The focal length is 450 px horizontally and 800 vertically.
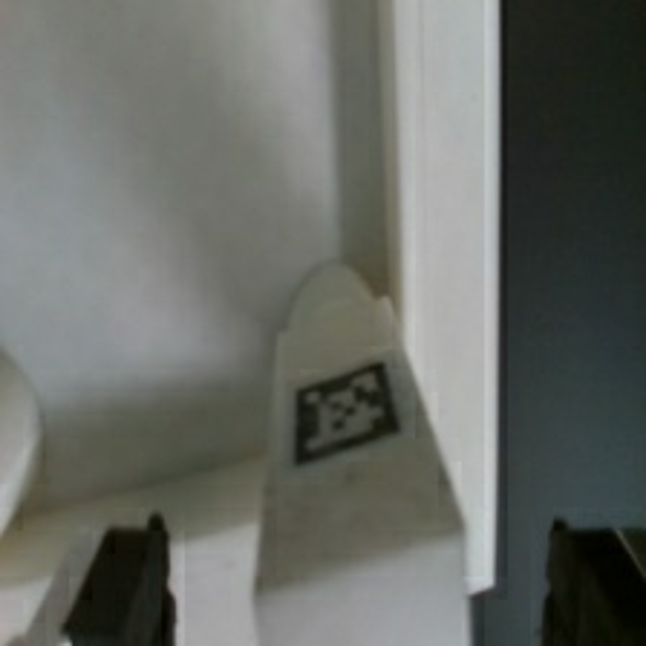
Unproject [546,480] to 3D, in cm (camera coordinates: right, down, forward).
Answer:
(8.3, 3.5, 17.5)

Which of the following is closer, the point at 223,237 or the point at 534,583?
the point at 223,237

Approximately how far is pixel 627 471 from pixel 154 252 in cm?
18.0

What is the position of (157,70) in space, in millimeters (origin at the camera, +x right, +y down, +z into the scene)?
(-51, -41, 136)

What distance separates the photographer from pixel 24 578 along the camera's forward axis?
0.438ft

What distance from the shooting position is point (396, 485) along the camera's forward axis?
0.07 metres

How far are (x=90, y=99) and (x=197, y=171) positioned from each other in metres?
0.03

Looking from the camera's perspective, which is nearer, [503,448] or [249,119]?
[249,119]

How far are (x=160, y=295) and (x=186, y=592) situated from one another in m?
0.05

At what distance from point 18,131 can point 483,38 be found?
13.3 centimetres

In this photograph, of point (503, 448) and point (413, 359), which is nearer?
point (413, 359)

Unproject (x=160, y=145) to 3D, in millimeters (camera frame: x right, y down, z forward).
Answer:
(-51, -30, 140)

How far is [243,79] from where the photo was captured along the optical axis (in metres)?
0.14

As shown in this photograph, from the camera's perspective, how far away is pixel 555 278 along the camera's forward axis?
16.1 cm

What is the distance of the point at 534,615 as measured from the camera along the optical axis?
0.604ft

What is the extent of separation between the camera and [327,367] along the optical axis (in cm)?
10.7

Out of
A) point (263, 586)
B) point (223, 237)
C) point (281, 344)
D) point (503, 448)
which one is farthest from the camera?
point (503, 448)

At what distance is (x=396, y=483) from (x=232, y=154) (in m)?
0.09

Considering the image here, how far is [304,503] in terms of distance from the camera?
79mm

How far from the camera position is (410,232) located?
124mm

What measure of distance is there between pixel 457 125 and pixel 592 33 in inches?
2.52

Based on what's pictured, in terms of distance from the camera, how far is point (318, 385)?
10.3 centimetres

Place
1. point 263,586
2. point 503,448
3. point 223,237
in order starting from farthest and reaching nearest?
point 503,448 > point 223,237 > point 263,586
